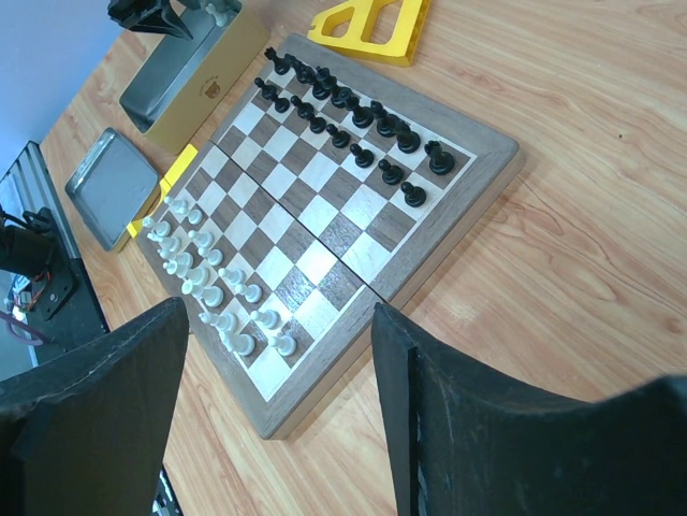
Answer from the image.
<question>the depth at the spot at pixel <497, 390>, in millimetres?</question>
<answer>About 78 mm.</answer>
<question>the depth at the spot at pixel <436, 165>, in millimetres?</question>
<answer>About 346 mm.</answer>
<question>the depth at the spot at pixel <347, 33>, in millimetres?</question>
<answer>About 454 mm.</answer>
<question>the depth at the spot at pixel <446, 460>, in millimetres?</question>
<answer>About 77 mm.</answer>
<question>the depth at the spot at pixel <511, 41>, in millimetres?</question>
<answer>About 384 mm.</answer>
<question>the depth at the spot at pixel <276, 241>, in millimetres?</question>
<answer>About 402 mm.</answer>
